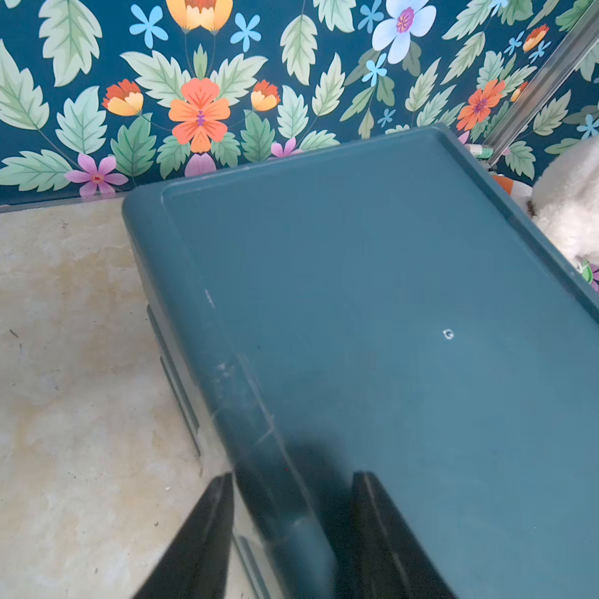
- how far the white plush dog from gripper fingers
A rough figure will do. Use a full sentence.
- The Euclidean distance from the gripper fingertips to the white plush dog is 39 cm.
